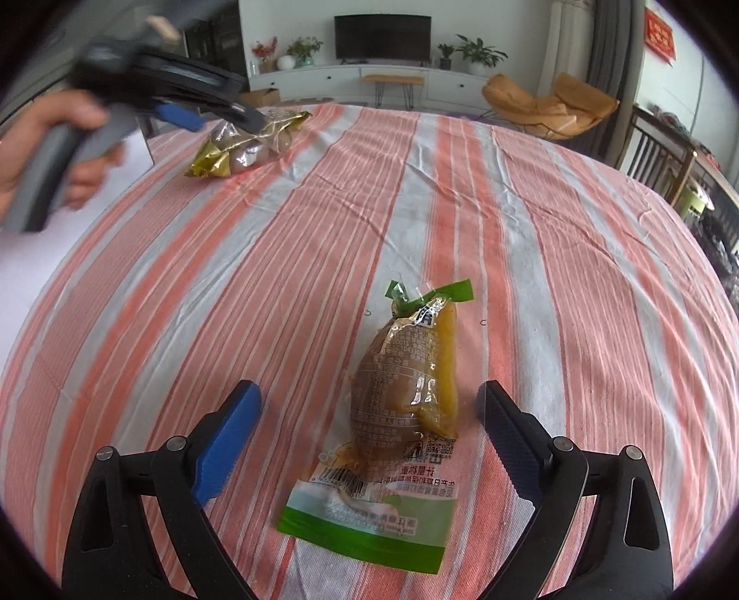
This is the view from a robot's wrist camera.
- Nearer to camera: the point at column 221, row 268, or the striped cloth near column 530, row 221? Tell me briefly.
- I'd say the point at column 221, row 268.
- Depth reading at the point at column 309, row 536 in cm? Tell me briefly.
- 7.8 centimetres or so.
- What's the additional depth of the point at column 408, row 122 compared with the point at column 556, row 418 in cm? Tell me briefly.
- 21.7 centimetres behind.
